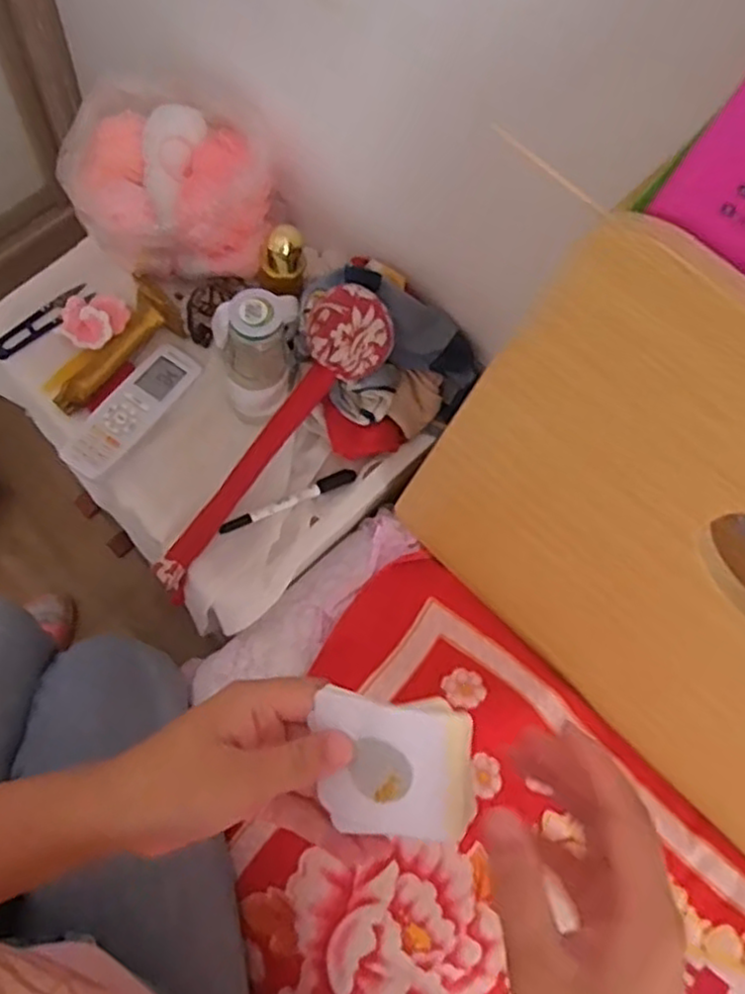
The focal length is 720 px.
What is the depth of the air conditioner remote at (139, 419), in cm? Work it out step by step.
Edge pixels: (73, 470), (189, 353)
Real size across the line of sight ~ 16.0 cm
Size in the image = sqrt((189 - 73)**2 + (470 - 353)**2) = 165 px
Distance from the camera = focal length * real size / size in the image = 720 * 16.0 / 165 = 69.8 cm
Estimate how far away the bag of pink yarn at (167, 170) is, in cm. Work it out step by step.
Edge pixels: (58, 178), (275, 178)
Real size across the line of sight ~ 22.0 cm
Size in the image = 275 - 58 = 217 px
Distance from the camera = focal length * real size / size in the image = 720 * 22.0 / 217 = 73.0 cm
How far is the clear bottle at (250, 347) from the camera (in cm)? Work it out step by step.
Edge pixels: (259, 288), (247, 422)
Real size across the line of sight ~ 11.9 cm
Size in the image = sqrt((259 - 247)**2 + (422 - 288)**2) = 135 px
Distance from the camera = focal length * real size / size in the image = 720 * 11.9 / 135 = 63.5 cm
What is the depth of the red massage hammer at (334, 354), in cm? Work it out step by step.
Edge pixels: (361, 283), (180, 597)
Real size across the line of sight ~ 32.3 cm
Size in the image = sqrt((361 - 180)**2 + (597 - 283)**2) = 362 px
Distance from the camera = focal length * real size / size in the image = 720 * 32.3 / 362 = 64.2 cm
